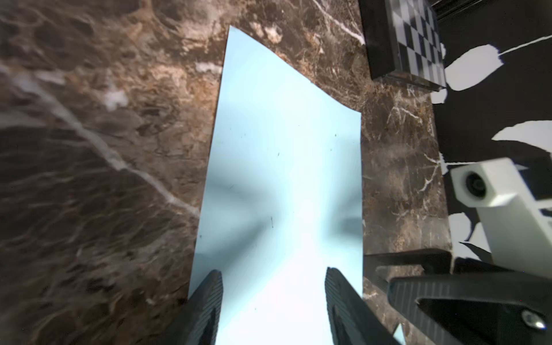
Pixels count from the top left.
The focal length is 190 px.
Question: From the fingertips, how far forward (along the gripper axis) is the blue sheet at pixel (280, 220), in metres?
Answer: ~0.036 m

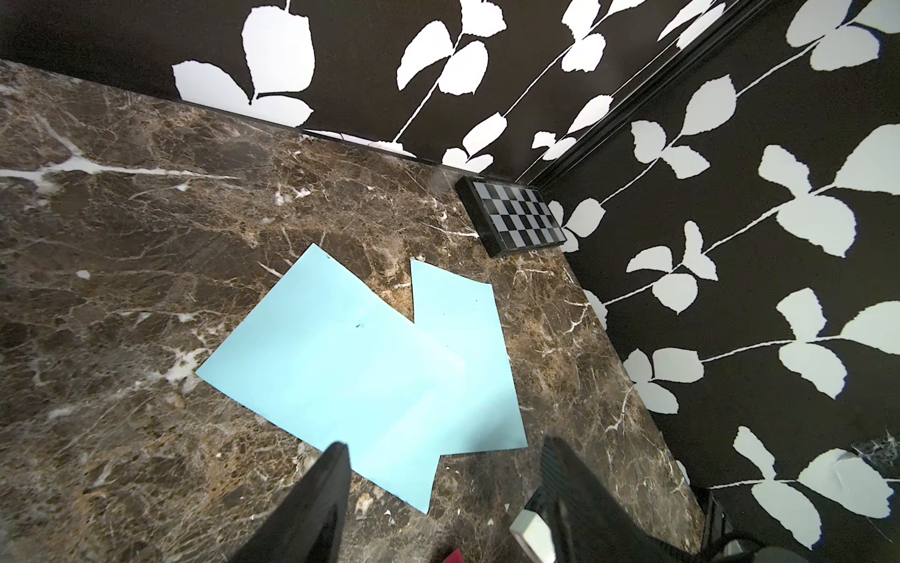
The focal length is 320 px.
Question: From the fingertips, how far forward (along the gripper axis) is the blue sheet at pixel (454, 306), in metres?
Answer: ~0.293 m

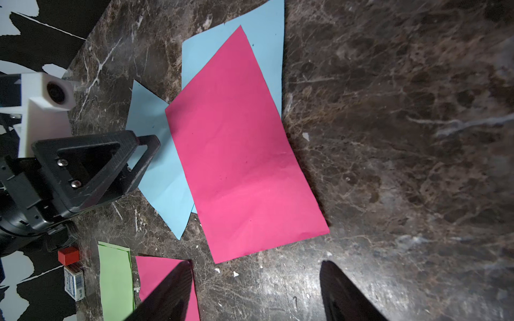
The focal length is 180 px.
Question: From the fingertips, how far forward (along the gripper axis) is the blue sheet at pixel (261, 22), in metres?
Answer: ~0.153 m

